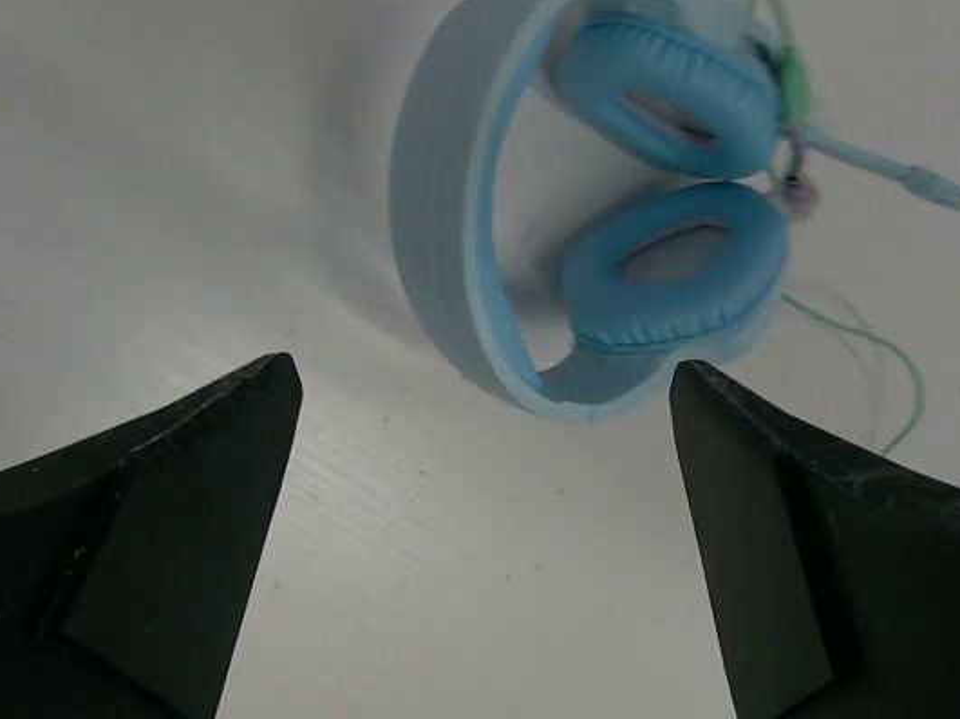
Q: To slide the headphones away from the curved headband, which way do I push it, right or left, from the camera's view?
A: right
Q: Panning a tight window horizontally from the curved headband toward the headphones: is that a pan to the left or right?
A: right
